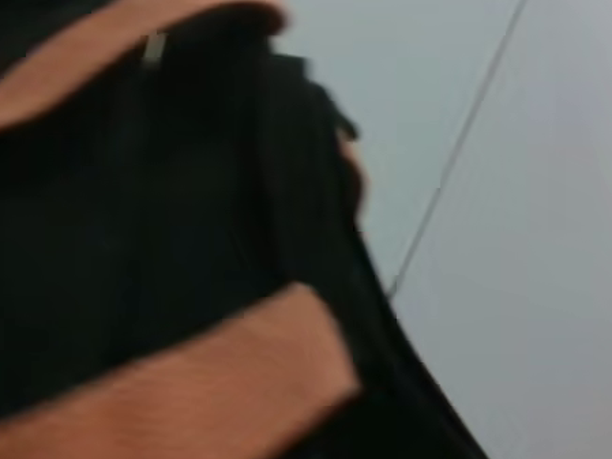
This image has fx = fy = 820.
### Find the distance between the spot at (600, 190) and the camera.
Approximately 22.8 in

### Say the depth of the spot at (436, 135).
Approximately 26.2 in

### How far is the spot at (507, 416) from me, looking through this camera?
Approximately 22.2 in

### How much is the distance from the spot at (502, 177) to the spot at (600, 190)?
Approximately 3.0 in

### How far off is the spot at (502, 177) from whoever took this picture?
Approximately 24.5 in

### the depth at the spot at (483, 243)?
Approximately 24.2 in

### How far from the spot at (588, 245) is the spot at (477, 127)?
Approximately 5.3 in

